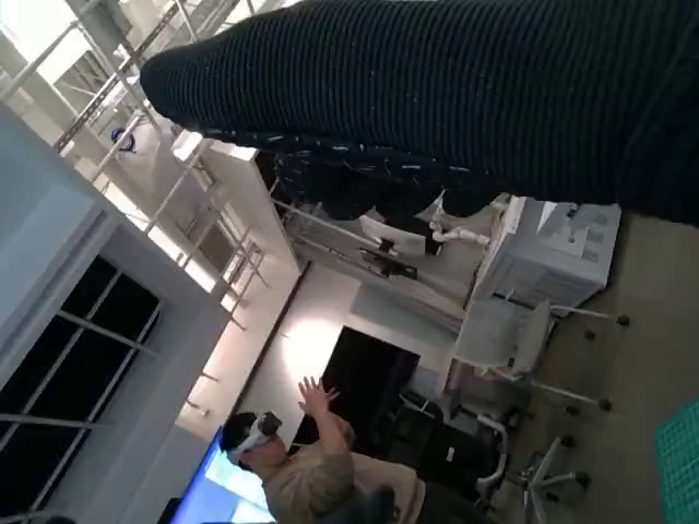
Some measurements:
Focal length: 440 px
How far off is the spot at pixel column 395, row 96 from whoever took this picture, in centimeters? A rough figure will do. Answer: 7 cm
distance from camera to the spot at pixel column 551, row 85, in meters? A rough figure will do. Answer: 0.07 m
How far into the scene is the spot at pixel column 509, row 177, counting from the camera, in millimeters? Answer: 74 mm
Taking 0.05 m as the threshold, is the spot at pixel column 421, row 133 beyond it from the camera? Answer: yep
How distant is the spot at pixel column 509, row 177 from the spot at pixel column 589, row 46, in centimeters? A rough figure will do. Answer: 2 cm
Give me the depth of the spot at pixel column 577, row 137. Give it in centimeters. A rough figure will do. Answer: 7 cm
